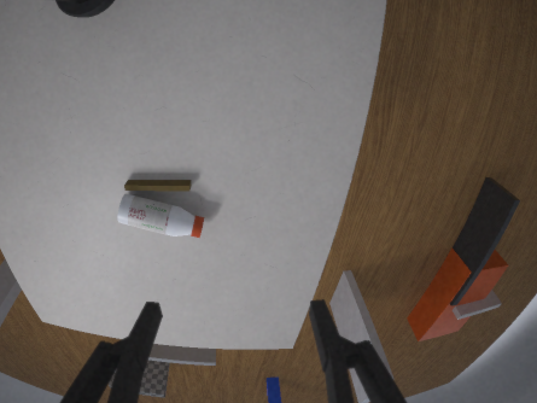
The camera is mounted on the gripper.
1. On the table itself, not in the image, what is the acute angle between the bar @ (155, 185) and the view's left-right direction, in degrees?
4 deg
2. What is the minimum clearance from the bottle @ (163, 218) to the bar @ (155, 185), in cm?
0.6 cm
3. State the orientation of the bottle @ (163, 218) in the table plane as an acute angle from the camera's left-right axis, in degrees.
19 deg
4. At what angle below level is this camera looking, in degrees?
58 deg
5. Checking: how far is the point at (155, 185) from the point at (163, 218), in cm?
4.6 cm
